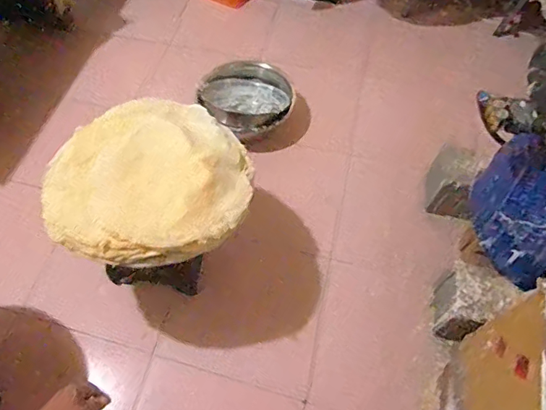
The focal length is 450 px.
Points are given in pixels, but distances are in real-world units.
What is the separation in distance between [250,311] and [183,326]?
22.8cm

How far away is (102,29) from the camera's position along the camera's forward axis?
235.8cm

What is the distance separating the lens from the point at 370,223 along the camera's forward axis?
1748 millimetres

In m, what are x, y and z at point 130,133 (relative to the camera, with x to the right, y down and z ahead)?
(-0.414, -0.205, 1.259)

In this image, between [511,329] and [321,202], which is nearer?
[511,329]

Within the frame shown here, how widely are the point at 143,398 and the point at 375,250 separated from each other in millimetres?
934

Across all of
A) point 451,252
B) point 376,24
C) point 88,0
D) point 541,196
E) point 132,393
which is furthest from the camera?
point 376,24

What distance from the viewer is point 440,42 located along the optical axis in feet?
8.134

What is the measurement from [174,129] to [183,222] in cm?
30.6

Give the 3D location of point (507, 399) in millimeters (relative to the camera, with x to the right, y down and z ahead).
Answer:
(526, 445, 1140)

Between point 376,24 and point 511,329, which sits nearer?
point 511,329

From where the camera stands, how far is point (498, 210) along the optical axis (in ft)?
4.435

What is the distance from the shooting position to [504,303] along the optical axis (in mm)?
1364

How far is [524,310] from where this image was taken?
1154mm

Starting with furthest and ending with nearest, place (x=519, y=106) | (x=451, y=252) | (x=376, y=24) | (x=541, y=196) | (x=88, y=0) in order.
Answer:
(x=376, y=24), (x=88, y=0), (x=451, y=252), (x=541, y=196), (x=519, y=106)

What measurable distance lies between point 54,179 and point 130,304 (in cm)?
53.7

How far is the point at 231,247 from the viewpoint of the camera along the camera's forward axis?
157.6 centimetres

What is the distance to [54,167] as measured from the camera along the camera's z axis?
1187 millimetres

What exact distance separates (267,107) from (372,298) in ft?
3.119

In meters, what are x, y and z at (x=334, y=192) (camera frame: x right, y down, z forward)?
(0.225, -0.051, 1.817)

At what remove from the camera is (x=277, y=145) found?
6.658 ft

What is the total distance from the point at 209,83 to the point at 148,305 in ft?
3.355

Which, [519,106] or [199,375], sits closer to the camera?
[519,106]
